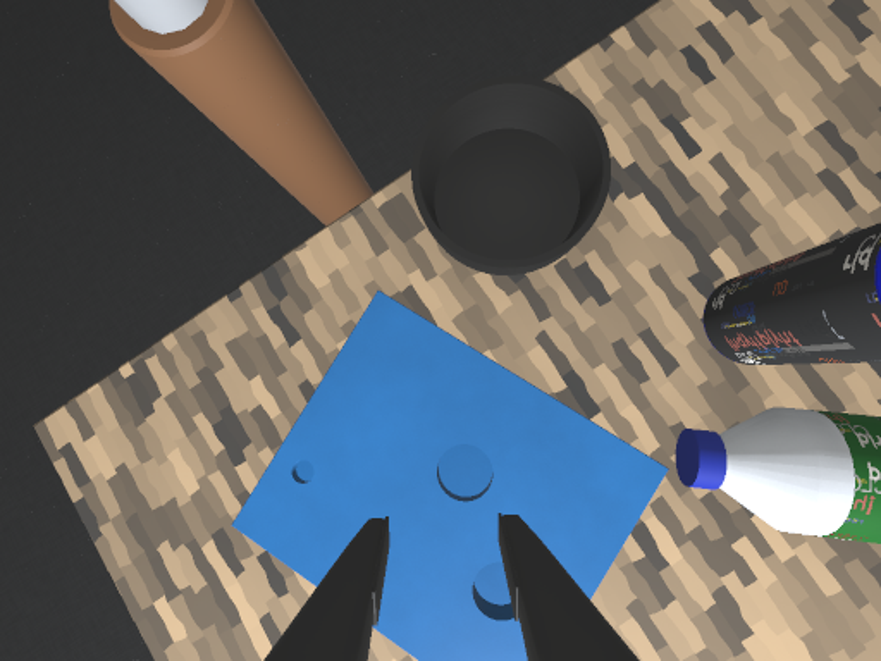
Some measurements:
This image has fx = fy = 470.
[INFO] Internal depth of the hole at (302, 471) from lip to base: 0.007 metres
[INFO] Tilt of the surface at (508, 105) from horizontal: 85°
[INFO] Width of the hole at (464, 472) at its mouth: 0.032 metres
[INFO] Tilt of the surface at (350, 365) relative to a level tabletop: 0°
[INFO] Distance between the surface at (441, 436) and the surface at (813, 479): 0.179 metres
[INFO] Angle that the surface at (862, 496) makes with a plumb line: 81°
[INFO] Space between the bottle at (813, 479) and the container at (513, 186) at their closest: 0.114 metres
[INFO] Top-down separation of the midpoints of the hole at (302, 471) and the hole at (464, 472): 0.095 metres
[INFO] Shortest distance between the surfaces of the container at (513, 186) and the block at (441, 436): 0.039 metres
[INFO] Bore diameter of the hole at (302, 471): 0.014 metres
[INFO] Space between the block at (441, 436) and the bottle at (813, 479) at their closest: 0.005 metres
